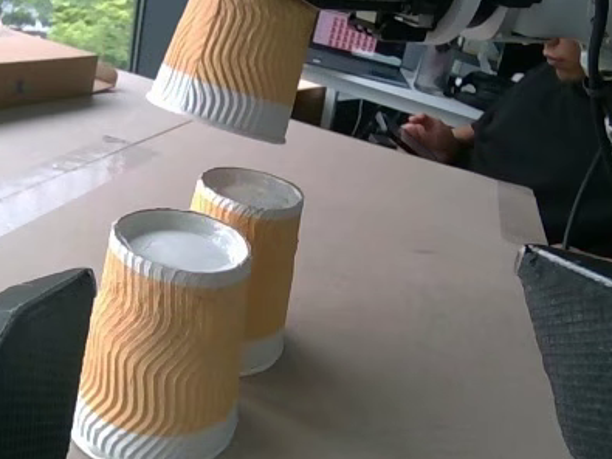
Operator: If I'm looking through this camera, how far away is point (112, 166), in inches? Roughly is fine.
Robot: Somewhere near 20 in.
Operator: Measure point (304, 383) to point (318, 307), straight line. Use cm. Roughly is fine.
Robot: Best guess: 8 cm.
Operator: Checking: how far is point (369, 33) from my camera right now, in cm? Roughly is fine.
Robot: Close to 33 cm.
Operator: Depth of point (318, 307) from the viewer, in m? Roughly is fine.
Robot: It's roughly 0.38 m from the lens.
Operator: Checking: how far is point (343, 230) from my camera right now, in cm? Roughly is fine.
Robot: Close to 50 cm.
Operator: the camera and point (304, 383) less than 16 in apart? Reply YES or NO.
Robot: YES.
